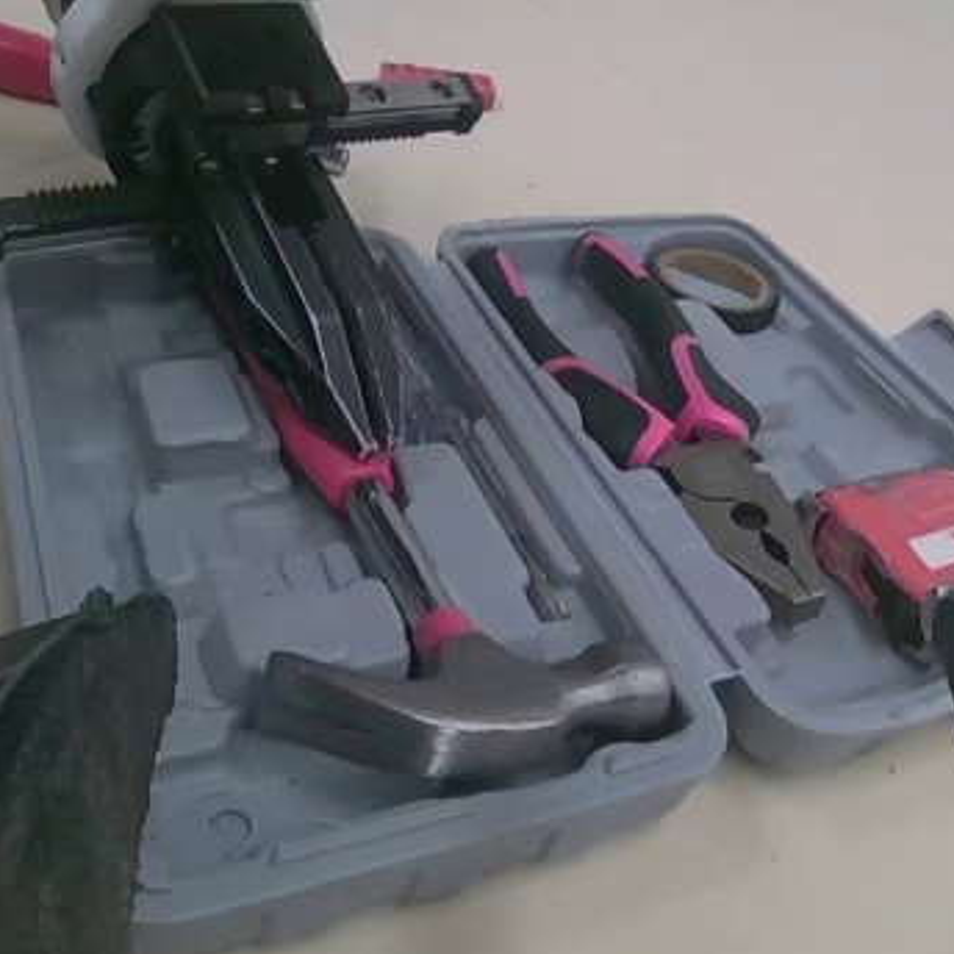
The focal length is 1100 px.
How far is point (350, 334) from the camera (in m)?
0.250
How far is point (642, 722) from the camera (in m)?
0.208
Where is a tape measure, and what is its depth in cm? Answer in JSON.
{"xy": [899, 536], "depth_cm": 25.3}
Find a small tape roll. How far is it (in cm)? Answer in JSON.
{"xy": [683, 264], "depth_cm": 35.9}
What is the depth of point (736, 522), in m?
0.263
